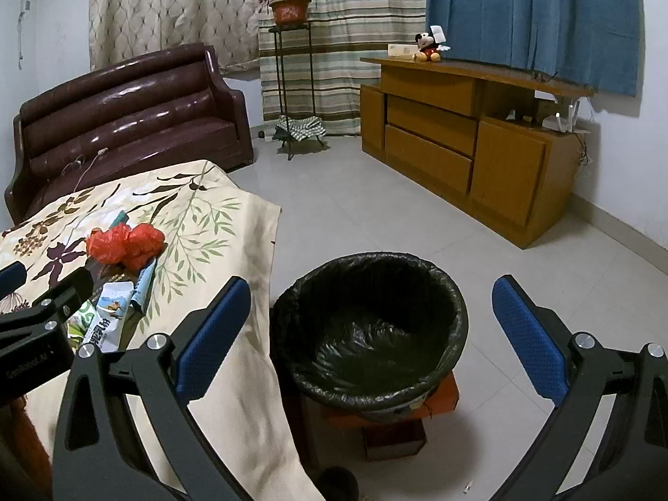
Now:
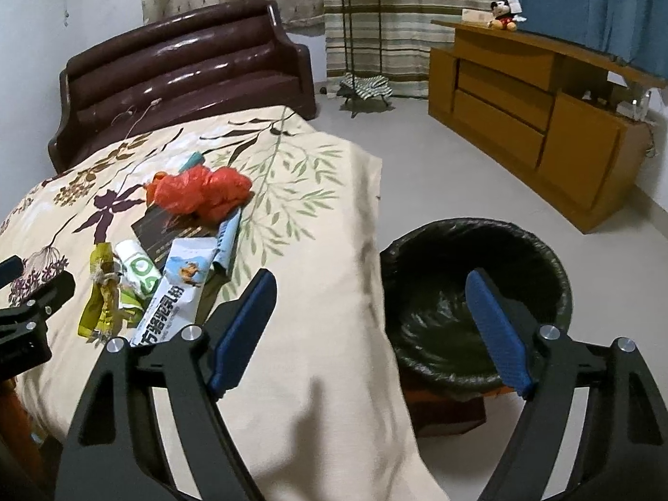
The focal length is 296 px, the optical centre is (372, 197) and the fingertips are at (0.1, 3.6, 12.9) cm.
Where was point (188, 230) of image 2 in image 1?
[115, 276]
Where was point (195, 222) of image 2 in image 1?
[121, 270]
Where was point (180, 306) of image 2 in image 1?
[108, 333]
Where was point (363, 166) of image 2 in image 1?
[259, 215]
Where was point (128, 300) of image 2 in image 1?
[74, 331]
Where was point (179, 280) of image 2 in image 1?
[106, 314]
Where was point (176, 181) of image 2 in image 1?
[103, 237]
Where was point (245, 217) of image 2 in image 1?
[159, 265]
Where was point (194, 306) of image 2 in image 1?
[118, 334]
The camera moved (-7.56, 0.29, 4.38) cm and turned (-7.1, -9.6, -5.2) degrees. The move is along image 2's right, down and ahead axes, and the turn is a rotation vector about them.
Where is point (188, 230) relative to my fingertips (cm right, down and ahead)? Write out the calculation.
Match in image 1: (115, 276)
Lens distortion: too large to triangulate
Estimated depth ≈ 21.3 cm
Right of the camera ≈ -15.5 cm
Down from the camera ≈ 2.7 cm
Offset = (right, down, depth) - fingertips = (-15.5, 2.7, 21.3) - (0.1, 3.6, 12.9) = (-15.6, -0.9, 8.4) cm
Would the fingertips close on that exact spot? no
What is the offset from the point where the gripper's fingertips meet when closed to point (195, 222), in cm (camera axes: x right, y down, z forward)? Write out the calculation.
Match in image 1: (121, 270)
Lens distortion: too large to triangulate
Estimated depth ≈ 22.1 cm
Right of the camera ≈ -15.2 cm
Down from the camera ≈ 2.2 cm
Offset = (right, down, depth) - fingertips = (-15.2, 2.2, 22.1) - (0.1, 3.6, 12.9) = (-15.3, -1.4, 9.2) cm
Would the fingertips close on that exact spot? no
